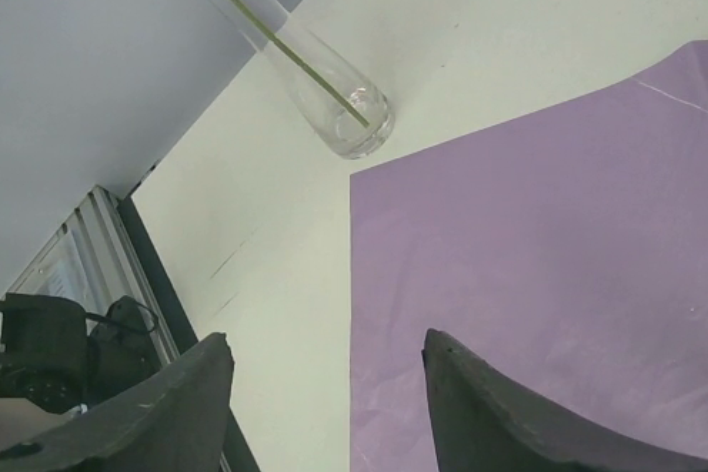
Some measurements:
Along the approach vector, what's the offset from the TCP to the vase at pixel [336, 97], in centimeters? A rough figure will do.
32 centimeters ahead.
